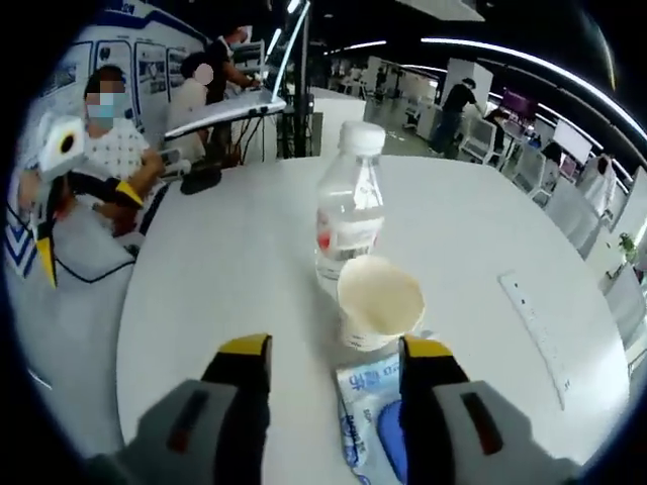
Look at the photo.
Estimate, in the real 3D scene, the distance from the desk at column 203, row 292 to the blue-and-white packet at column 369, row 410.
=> Approx. 22.5 centimetres
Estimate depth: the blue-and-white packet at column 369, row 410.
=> Approx. 14.5 centimetres
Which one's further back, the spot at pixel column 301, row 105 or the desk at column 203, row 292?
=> The spot at pixel column 301, row 105
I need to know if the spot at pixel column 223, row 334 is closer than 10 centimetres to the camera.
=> No
